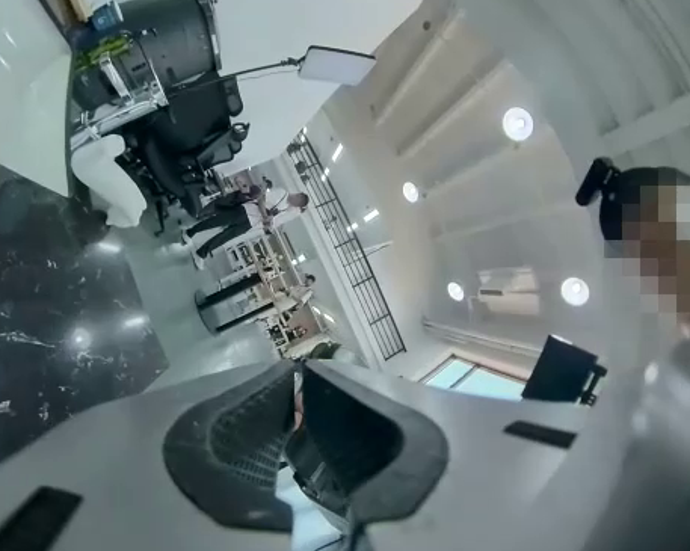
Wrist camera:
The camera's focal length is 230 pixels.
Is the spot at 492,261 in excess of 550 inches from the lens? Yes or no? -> no
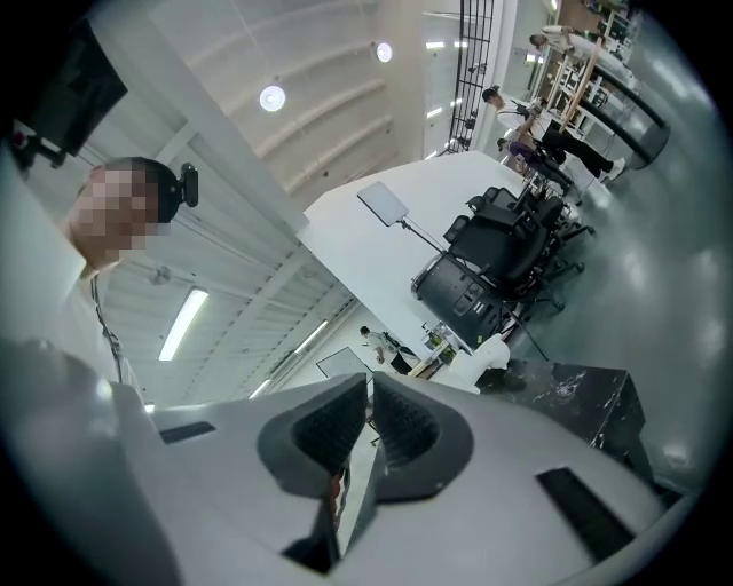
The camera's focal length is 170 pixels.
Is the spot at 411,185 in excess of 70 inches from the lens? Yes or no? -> yes
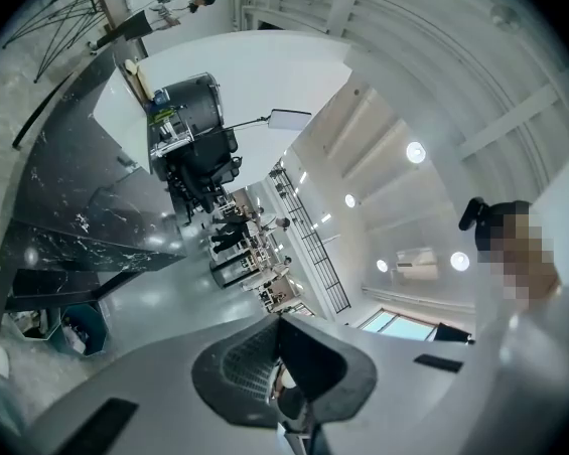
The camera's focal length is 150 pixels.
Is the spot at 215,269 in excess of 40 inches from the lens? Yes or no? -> yes
